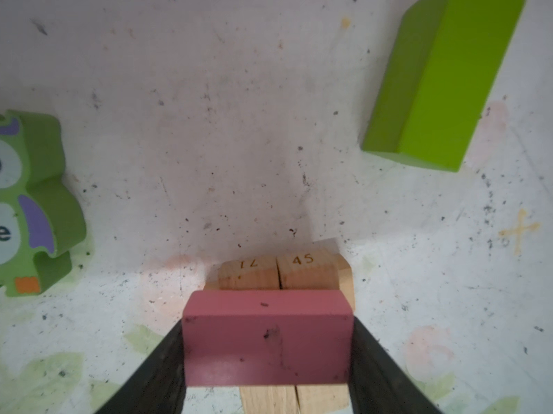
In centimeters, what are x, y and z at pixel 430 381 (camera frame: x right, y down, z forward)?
(10.3, 10.9, 16.4)

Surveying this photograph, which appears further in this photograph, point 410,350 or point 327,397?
point 410,350

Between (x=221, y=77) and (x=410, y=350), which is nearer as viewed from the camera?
(x=221, y=77)

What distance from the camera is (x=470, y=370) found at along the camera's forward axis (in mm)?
166

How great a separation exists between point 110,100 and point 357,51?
112 millimetres

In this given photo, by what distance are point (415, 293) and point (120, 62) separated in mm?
189

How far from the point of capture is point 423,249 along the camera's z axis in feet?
0.451

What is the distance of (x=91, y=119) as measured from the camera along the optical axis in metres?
0.099

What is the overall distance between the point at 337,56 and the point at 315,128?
0.031 metres

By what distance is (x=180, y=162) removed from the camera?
0.108 m

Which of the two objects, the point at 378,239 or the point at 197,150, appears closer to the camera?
the point at 197,150

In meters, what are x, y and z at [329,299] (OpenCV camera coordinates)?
(0.020, 0.033, 0.092)

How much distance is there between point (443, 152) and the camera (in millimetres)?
92

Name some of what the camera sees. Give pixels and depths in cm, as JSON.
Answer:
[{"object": "tan bars", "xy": [280, 273], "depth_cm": 9.9}]

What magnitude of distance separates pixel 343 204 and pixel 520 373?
0.593 ft

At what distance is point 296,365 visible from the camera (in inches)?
3.42

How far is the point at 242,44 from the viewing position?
100 millimetres

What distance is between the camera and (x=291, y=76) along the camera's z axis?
0.346 feet
